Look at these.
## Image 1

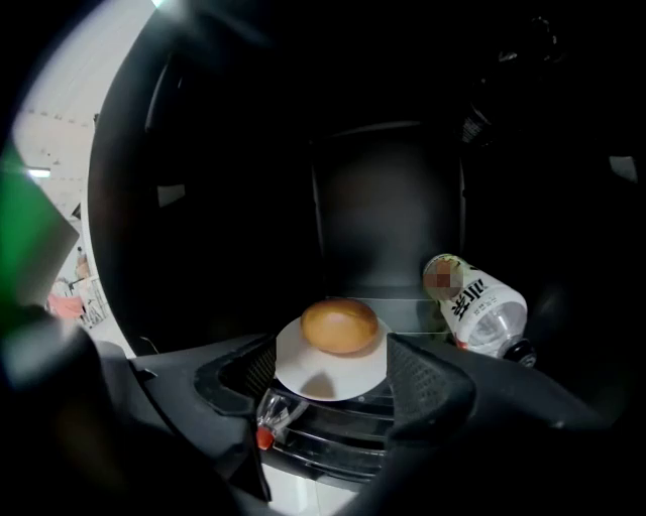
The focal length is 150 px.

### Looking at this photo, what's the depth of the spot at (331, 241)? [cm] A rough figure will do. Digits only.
32

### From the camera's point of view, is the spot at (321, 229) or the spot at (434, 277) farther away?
spot at (321, 229)

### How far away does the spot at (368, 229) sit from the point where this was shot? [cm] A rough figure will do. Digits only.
29

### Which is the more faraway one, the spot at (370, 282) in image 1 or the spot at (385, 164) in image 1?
spot at (370, 282) in image 1

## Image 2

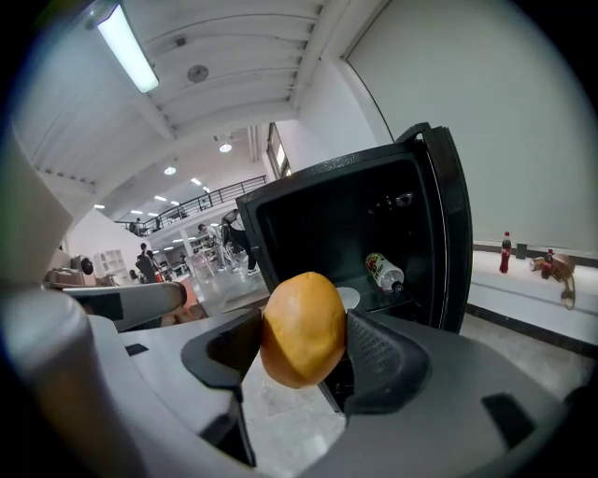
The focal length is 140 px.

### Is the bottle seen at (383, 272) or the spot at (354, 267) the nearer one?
bottle seen at (383, 272)

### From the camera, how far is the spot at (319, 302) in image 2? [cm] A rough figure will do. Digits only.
9

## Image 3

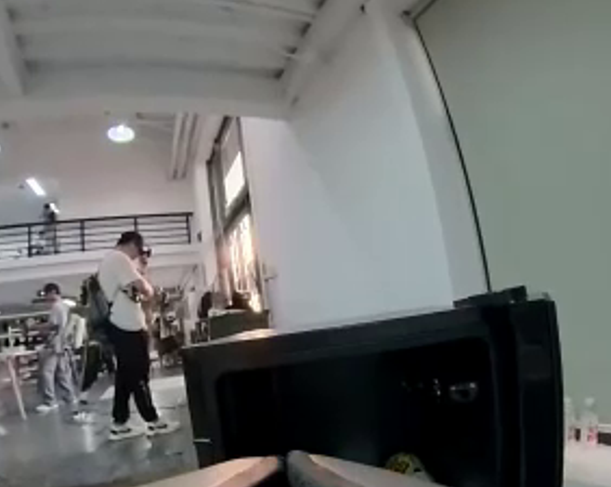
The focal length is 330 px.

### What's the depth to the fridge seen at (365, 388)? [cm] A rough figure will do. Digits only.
63

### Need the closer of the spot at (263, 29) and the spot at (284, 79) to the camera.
spot at (263, 29)

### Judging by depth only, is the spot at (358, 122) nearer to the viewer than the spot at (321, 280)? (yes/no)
Yes

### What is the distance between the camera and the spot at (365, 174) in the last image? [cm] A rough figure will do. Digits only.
193

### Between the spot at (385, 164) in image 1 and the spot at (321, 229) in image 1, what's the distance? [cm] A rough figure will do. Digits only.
18

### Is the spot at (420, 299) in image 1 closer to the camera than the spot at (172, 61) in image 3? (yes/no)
Yes

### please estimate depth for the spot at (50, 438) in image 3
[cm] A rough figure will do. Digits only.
220

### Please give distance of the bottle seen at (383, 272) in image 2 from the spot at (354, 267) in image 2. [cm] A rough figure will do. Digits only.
19

